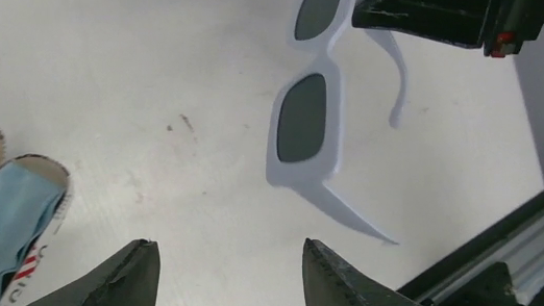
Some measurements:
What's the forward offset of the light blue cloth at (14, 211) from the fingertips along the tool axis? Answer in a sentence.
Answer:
The fingertips would come level with the light blue cloth after a forward move of 98mm.
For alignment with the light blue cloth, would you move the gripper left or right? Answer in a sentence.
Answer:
To line up with the light blue cloth, the gripper must shift left.
